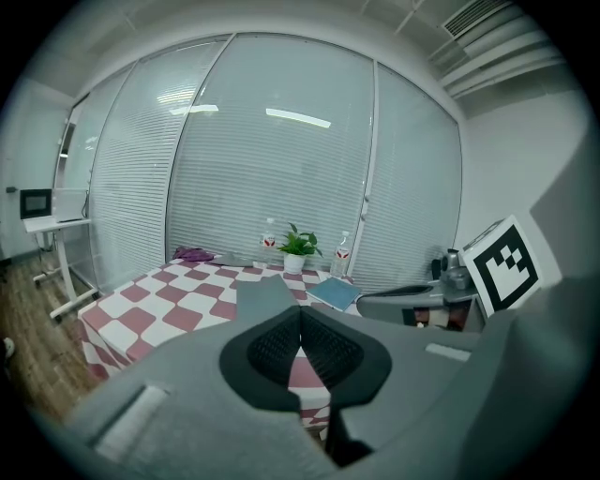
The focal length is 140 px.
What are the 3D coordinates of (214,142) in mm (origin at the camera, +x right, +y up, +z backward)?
(-454, 503, -599)

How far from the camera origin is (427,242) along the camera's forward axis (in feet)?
2.878

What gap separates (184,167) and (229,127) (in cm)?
32.4

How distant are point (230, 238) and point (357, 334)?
746 mm

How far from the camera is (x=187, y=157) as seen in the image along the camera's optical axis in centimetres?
58.7

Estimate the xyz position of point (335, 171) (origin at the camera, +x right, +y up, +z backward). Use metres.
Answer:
(0.189, 0.359, -0.708)

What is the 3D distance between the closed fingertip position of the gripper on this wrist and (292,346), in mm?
37

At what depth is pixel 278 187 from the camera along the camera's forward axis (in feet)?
2.253

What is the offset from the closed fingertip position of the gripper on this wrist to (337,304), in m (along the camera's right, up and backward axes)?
(0.112, -0.163, -0.316)

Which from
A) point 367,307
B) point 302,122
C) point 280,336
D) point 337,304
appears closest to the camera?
point 280,336

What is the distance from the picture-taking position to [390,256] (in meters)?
0.839

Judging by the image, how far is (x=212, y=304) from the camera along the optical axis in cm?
32.0

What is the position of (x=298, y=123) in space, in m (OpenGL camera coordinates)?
(-0.008, 0.616, -0.639)

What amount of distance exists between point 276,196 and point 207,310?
1.871 ft

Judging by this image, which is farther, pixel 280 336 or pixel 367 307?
pixel 367 307

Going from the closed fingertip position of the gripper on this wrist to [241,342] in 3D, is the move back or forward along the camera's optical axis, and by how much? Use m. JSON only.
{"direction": "back", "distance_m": 0.054}

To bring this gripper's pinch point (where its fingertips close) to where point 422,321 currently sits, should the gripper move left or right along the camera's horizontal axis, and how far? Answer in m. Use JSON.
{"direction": "right", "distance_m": 0.107}

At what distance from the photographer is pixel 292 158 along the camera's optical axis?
67.0cm

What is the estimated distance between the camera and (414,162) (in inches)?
29.94

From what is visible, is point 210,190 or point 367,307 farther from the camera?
point 210,190

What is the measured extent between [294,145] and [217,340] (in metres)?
0.804

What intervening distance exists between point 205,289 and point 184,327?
0.167 m

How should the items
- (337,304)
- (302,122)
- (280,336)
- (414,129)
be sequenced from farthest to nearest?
(414,129)
(302,122)
(337,304)
(280,336)

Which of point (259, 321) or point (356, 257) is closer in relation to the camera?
point (259, 321)

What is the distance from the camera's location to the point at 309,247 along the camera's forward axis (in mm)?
651

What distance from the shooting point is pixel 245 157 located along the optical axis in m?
0.638

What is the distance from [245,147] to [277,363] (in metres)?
0.822
